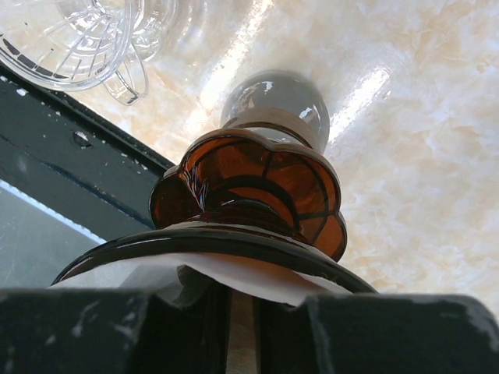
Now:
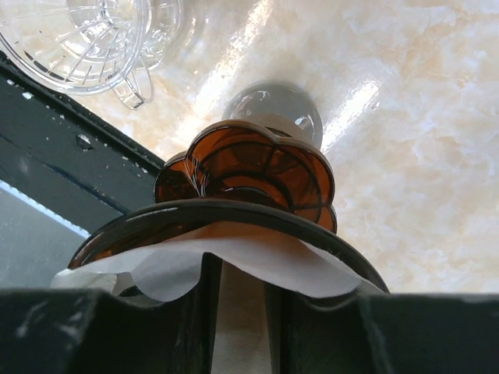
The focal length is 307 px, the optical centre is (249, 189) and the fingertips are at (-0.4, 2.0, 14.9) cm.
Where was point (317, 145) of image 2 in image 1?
[324, 139]
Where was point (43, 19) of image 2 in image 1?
[29, 10]
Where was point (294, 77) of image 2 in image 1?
[298, 66]
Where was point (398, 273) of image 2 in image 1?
[411, 271]
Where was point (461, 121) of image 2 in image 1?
[480, 110]
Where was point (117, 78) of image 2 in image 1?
[107, 72]
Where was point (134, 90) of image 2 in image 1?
[126, 85]
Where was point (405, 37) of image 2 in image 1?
[419, 18]
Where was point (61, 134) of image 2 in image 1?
[58, 131]
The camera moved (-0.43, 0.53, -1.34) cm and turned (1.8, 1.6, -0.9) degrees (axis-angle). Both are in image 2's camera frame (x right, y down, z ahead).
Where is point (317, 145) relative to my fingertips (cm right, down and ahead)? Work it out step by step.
In image 1: (324, 139)
Lens distortion: small
With the camera's turn undone = (324, 139) rotated by (-1.8, -1.6, 0.9) degrees = (315, 150)
Shift in y = 150 - 145 = 5 px, too small to triangulate
Depth by eye ≈ 27.1 cm
Right of the camera = (x - centre x) × depth / focal length = (317 - 249) × 27.1 / 307 = 6.0 cm
Down from the camera = (y - centre y) × depth / focal length = (145 - 189) × 27.1 / 307 = -3.9 cm
Offset = (right, down, depth) - fingertips = (6.0, -3.9, 27.1) - (-0.4, 2.0, 14.9) = (6.4, -5.9, 12.2) cm
Would closing now pinch that exact spot? no
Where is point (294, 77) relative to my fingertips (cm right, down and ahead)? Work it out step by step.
In image 1: (298, 66)
Lens distortion: small
With the camera's turn undone = (298, 66) rotated by (-1.8, -1.6, 0.9) degrees = (291, 78)
Shift in x = 291 - 294 = -3 px, too small to triangulate
Depth by eye ≈ 25.5 cm
Right of the camera = (x - centre x) × depth / focal length = (294 - 249) × 25.5 / 307 = 3.7 cm
Down from the camera = (y - centre y) × depth / focal length = (77 - 189) × 25.5 / 307 = -9.3 cm
Offset = (right, down, depth) - fingertips = (3.7, -9.3, 25.5) - (-0.4, 2.0, 14.9) = (4.1, -11.3, 10.6) cm
Would closing now pinch that exact spot? no
